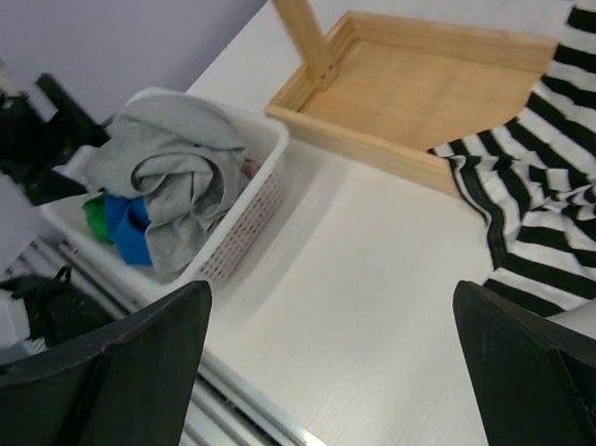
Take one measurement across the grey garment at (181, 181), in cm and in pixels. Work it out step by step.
Real size: about 19.0 cm
Edge pixels: (126, 104), (213, 225)
Size in the image = sqrt((213 - 126)^2 + (225 - 104)^2) = 149 px
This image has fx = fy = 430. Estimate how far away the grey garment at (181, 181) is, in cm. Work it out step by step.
Distance = focal length * real size / size in the image = 430 * 19.0 / 149 = 54.8 cm
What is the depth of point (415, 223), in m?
0.539
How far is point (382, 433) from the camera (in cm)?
43.5
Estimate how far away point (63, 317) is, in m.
0.522
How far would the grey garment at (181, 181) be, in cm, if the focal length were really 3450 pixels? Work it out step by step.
Distance = focal length * real size / size in the image = 3450 * 19.0 / 149 = 439.9 cm
